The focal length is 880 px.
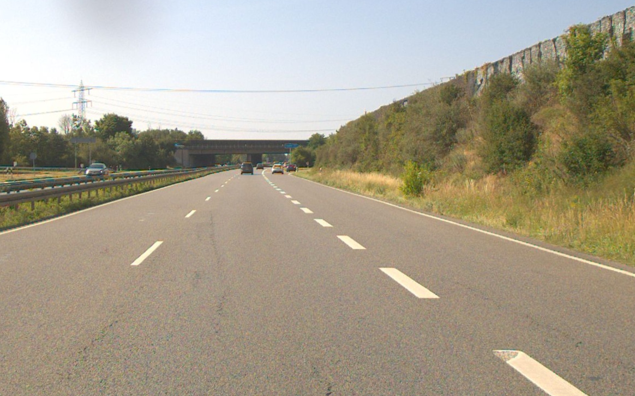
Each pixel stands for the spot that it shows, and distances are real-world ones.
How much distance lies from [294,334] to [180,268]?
5.29 m

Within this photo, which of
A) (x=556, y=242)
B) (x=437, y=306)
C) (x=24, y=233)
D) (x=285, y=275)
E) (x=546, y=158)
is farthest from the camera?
(x=546, y=158)

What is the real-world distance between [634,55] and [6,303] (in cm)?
2536

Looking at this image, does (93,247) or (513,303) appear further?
(93,247)

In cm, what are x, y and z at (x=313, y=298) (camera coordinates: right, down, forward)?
(-4, 111, 1027)

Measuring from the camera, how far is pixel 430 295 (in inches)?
417

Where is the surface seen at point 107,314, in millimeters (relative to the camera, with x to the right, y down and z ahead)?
(-2147, 1141, 8965)

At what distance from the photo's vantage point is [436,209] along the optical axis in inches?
1157

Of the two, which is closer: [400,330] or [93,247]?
[400,330]

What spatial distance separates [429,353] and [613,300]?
4.05 m

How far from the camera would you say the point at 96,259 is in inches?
562

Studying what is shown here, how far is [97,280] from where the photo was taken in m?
11.6

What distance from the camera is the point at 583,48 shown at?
35013mm

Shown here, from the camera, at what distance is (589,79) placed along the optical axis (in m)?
33.6

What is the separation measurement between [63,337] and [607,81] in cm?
2625

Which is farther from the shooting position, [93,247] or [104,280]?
[93,247]

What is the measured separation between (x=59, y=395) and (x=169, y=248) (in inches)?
404

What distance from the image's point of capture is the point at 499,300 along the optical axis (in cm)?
1035

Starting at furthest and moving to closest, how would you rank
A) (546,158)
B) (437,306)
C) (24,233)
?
(546,158)
(24,233)
(437,306)

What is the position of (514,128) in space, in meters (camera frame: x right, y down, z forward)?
(7.93, -2.71, 35.97)

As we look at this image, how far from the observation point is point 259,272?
12.8 meters

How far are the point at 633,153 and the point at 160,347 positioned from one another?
20.4 metres

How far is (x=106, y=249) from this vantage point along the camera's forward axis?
15855 millimetres
